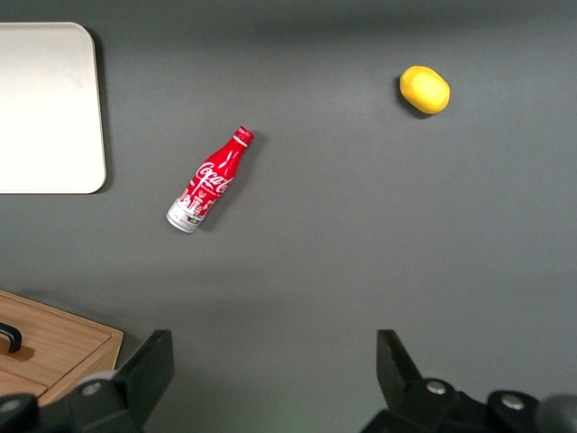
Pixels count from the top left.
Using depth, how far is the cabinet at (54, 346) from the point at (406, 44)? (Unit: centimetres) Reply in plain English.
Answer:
Approximately 73.2 cm.
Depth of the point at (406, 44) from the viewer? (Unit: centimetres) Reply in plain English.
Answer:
The depth is 54.2 cm.
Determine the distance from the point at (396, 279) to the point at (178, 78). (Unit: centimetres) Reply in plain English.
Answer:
Around 49.7 cm.
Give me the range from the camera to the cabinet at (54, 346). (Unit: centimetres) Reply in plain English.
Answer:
54.5 cm.
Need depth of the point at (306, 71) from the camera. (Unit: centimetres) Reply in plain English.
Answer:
Approximately 55.3 cm.
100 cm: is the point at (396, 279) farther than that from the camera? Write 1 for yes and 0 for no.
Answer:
0
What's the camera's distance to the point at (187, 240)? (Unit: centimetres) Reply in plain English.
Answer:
Somewhere near 60.5 cm.
